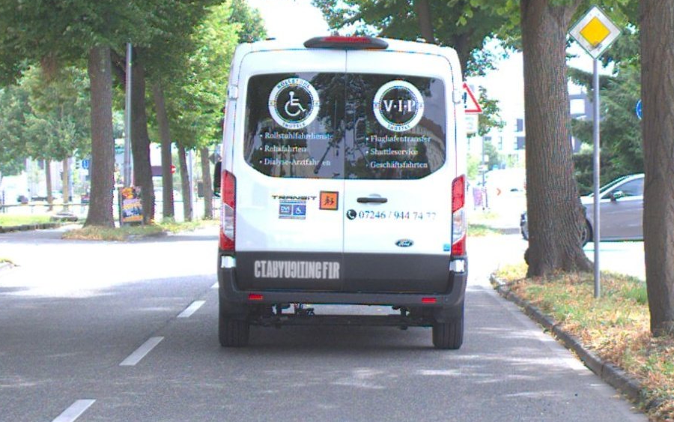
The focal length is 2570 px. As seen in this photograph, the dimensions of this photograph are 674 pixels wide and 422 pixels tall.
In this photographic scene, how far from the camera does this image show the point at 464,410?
1603cm

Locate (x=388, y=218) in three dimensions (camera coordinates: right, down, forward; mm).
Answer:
(388, 58, 19534)

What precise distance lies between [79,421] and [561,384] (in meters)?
4.19

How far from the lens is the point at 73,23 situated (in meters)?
59.0

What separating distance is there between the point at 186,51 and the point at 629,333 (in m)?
50.7

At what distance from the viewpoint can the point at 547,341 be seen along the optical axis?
74.1ft

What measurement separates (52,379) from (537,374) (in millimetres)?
3561

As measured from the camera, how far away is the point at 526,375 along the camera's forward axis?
18.6 metres

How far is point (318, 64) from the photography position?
1961 cm

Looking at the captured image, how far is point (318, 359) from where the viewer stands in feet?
65.7

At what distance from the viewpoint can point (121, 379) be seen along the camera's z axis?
18.2m

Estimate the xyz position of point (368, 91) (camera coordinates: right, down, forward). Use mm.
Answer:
(241, -913, 19640)

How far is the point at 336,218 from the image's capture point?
64.1ft

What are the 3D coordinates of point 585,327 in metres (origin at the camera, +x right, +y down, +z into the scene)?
(2.24, 1.05, 23.19)

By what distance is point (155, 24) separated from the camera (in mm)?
60094
